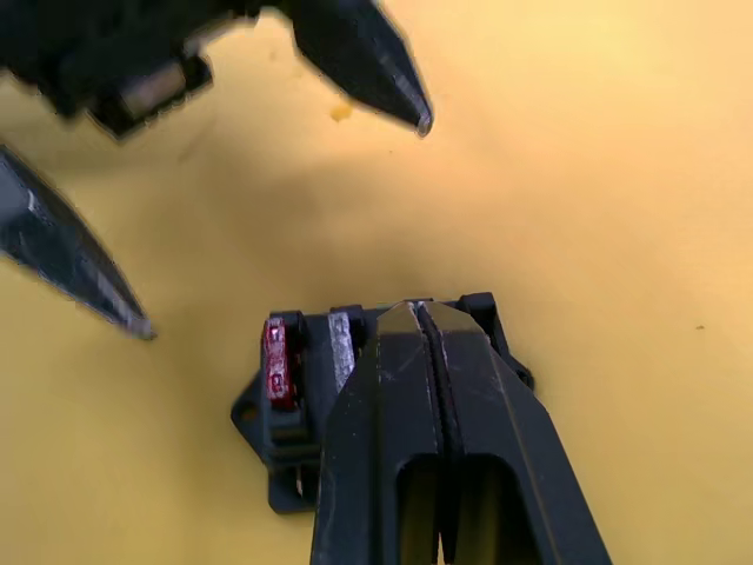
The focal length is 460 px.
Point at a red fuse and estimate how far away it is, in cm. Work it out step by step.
Position in the image: (275, 347)
Endpoints: (271, 318), (282, 409)
Size in the image = sqrt((282 - 271)^2 + (409 - 318)^2) = 92 px
Real size: about 2.3 cm
Depth = focal length * real size / size in the image = 460 * 2.3 / 92 = 11.5 cm
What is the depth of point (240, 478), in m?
0.12
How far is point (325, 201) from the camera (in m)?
0.17
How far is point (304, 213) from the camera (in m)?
0.16
